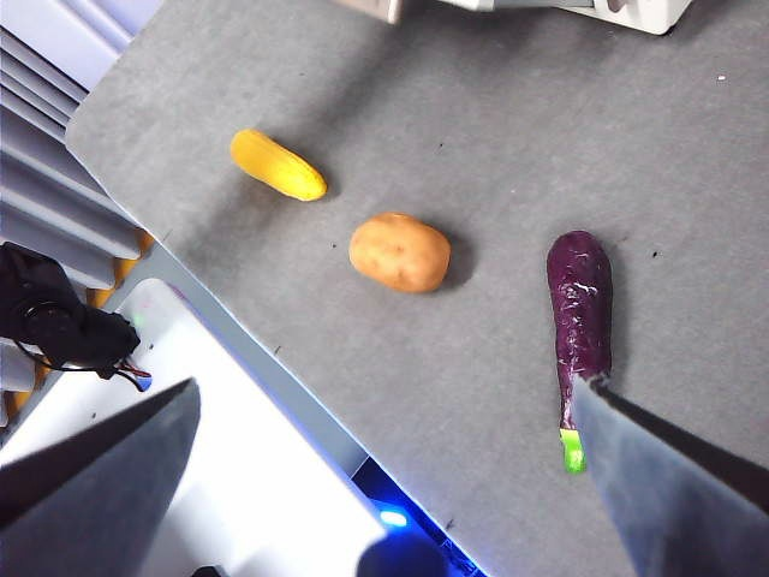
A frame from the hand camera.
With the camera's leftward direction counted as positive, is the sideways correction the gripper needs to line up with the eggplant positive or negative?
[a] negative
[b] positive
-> [a] negative
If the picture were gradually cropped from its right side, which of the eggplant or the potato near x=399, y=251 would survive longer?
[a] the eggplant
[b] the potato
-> [b] the potato
